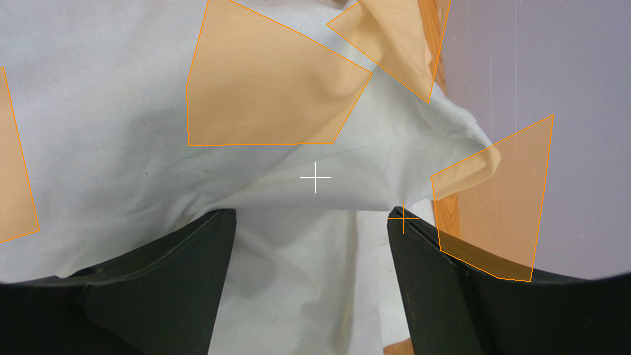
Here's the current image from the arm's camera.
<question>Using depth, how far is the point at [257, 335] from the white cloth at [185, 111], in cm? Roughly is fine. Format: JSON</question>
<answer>{"result_cm": 12}</answer>
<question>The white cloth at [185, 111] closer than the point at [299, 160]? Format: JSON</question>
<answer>{"result": true}</answer>
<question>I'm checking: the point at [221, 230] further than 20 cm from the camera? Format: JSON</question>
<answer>{"result": false}</answer>
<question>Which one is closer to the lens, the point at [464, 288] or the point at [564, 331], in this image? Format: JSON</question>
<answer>{"result": "point at [564, 331]"}</answer>
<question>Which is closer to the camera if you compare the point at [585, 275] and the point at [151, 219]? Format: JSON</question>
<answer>{"result": "point at [151, 219]"}</answer>
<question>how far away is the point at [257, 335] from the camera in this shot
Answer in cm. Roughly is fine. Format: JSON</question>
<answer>{"result_cm": 16}</answer>
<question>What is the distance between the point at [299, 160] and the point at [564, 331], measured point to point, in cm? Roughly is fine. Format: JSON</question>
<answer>{"result_cm": 11}</answer>
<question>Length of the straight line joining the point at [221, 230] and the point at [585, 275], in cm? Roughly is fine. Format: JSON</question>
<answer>{"result_cm": 27}</answer>
